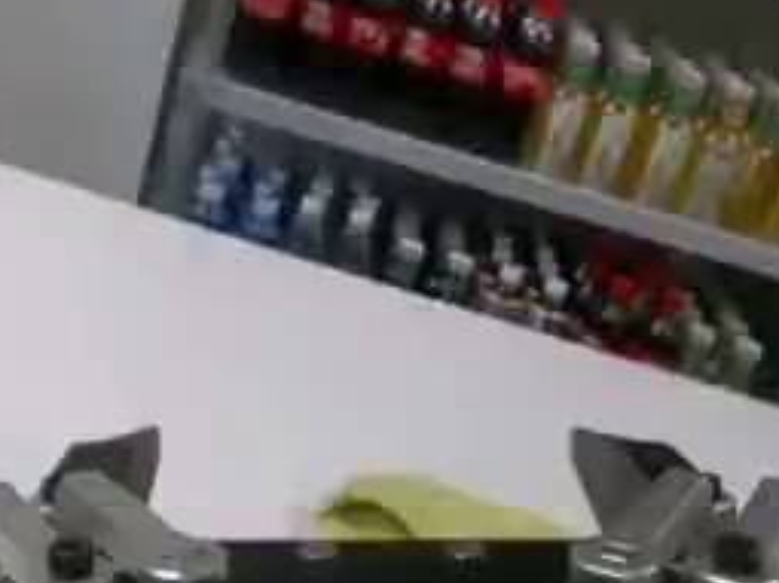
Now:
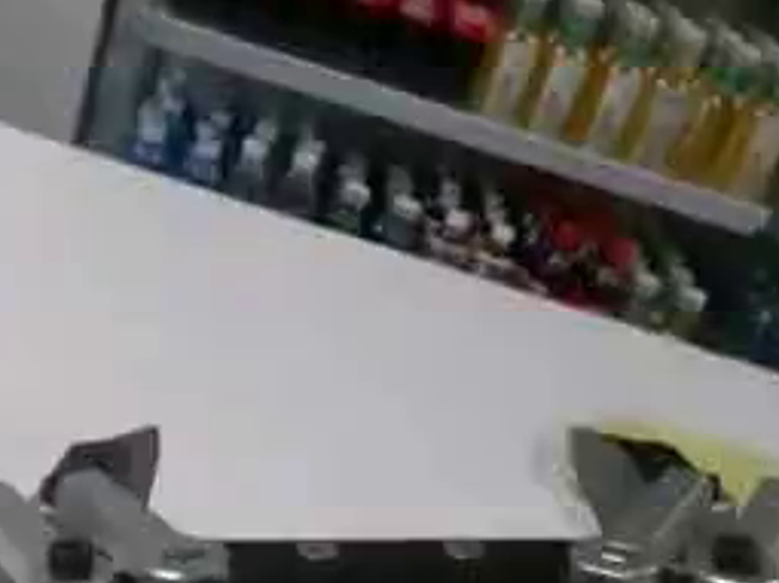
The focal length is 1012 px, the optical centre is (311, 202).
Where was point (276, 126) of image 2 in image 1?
[332, 184]
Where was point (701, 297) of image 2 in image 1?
[757, 349]
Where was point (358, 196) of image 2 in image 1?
[413, 252]
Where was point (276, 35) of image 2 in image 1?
[331, 96]
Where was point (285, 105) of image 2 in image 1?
[341, 164]
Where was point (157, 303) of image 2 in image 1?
[235, 357]
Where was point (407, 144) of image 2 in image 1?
[460, 201]
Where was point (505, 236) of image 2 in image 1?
[559, 290]
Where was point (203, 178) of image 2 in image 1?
[257, 234]
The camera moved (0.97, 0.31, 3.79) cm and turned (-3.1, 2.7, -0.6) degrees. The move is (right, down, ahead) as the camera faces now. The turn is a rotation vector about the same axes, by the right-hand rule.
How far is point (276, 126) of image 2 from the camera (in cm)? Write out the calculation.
In image 1: (332, 184)
Lens distortion: small
With the camera's turn undone = (332, 184) rotated by (3.1, -2.7, 0.6) degrees = (285, 129)
Disparity in x = 285 - 276 = 9 px, too small to triangulate
Depth by eye ~ 149.0 cm
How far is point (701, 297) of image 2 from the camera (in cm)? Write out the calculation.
In image 1: (757, 349)
Lens distortion: small
With the camera's turn undone = (757, 349) rotated by (3.1, -2.7, 0.6) degrees = (697, 295)
Disparity in x = 697 - 701 = -4 px, too small to triangulate
Depth by eye ~ 143.2 cm
